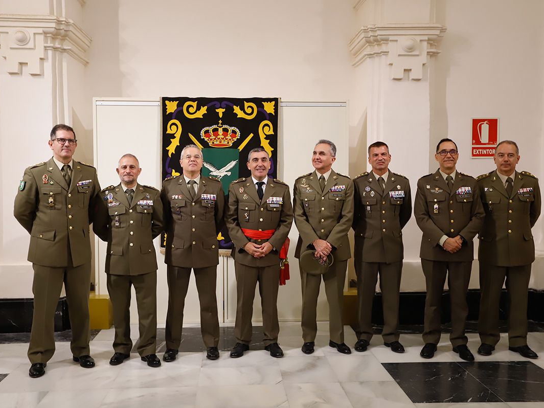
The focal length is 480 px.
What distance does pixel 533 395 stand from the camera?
3381 millimetres

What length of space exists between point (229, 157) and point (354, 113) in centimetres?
172

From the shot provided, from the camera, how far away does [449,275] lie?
427cm

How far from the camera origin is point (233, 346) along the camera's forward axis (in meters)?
4.48

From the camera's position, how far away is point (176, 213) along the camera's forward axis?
4.09 meters

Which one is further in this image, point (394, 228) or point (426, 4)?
point (426, 4)

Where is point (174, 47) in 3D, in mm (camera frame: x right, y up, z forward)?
(-1155, 1859, 5681)

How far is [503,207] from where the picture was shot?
4.23 m

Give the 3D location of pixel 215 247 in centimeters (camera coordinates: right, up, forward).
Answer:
(-49, -38, 412)

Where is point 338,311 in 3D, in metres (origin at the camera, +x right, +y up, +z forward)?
(0.60, -0.97, 4.32)

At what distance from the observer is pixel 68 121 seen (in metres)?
5.13

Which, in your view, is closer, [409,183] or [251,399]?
[251,399]

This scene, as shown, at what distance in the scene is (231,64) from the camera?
5.74 m

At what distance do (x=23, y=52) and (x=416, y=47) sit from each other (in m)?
4.09

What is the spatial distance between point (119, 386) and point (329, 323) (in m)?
2.32

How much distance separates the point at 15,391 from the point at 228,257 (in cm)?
238

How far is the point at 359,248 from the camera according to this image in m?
4.44

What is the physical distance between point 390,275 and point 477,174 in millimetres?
1935

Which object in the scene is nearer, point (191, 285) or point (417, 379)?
point (417, 379)

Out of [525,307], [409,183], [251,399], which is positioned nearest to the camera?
[251,399]

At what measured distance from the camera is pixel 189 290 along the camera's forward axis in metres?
5.24

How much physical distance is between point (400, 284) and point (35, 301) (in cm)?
347

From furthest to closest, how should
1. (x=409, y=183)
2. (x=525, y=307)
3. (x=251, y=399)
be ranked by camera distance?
(x=409, y=183)
(x=525, y=307)
(x=251, y=399)
